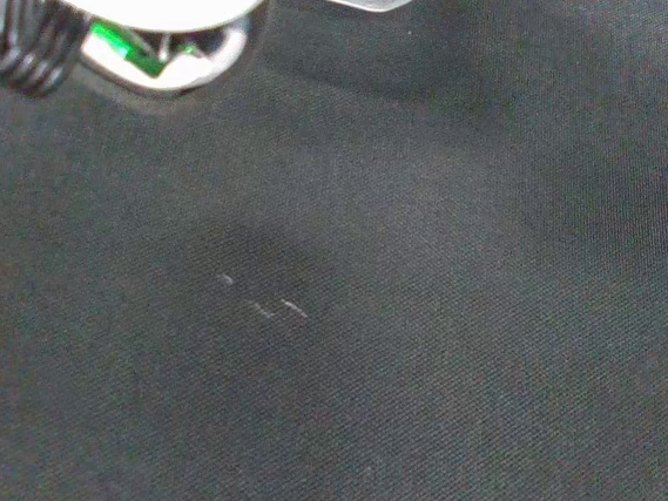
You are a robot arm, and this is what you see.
[request] what is distance of point <267, 79> to the camera
Use cm. Just the number.
[reply] 16.1
[request] Guess how far point <514, 8> is from the lens. Use cm. Just the number.
[reply] 18.1
[request] Tell me the distance from the viewpoint to point <90, 256>. Use cm. Just the number.
[reply] 14.0
[request] I'm wondering how far point <304, 324> is from point <180, 204>. Use cm. Just the number.
[reply] 3.5
[request] does point <348, 483> sit further than 10 centimeters away from the lens
Write 1 for yes and 0 for no.
[reply] 1
